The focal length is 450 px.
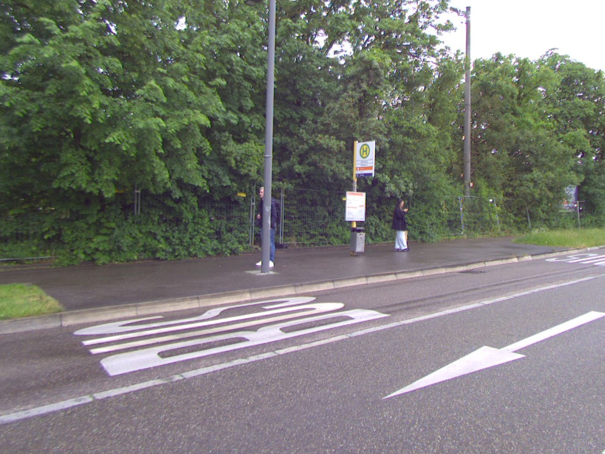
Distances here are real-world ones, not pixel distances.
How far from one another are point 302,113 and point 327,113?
3.11ft

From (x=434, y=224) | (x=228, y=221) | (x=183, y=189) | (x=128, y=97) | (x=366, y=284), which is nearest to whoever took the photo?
(x=366, y=284)

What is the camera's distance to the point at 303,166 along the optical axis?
48.9 ft

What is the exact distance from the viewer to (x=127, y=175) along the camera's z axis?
1117 centimetres

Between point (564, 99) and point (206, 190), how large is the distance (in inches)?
1170

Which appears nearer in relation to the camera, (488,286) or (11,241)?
(488,286)

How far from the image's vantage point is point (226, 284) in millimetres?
8543

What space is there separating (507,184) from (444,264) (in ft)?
57.0

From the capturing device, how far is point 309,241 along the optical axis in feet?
52.1

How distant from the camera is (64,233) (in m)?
11.2

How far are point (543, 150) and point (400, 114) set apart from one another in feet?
43.9

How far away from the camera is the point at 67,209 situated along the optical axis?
11.3 meters

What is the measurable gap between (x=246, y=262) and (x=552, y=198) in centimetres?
2225

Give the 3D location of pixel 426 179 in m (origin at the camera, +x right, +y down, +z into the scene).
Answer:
(5.42, -1.99, 19.41)

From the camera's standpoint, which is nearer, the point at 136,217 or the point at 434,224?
the point at 136,217

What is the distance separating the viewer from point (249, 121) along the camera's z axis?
14.1 meters

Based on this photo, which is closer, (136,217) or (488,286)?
(488,286)

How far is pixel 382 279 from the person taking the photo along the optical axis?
10374 mm

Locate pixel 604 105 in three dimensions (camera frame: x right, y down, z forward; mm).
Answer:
(22792, -8780, 32543)

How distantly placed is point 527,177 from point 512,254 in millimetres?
13227

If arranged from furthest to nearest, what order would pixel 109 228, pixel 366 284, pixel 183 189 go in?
pixel 183 189 → pixel 109 228 → pixel 366 284

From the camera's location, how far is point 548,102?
3105 cm

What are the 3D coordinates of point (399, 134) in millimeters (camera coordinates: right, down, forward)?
(3648, -3334, 16726)
